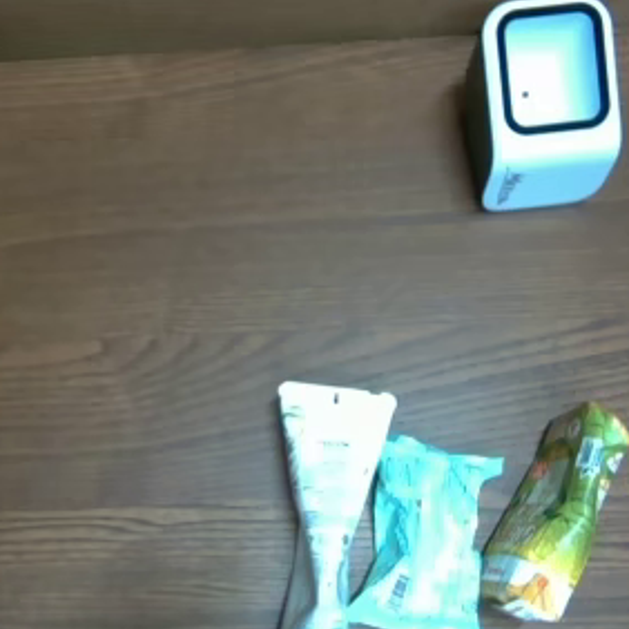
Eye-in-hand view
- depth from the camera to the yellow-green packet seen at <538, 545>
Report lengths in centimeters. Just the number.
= 42.4
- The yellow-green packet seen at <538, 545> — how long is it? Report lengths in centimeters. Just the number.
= 13.7
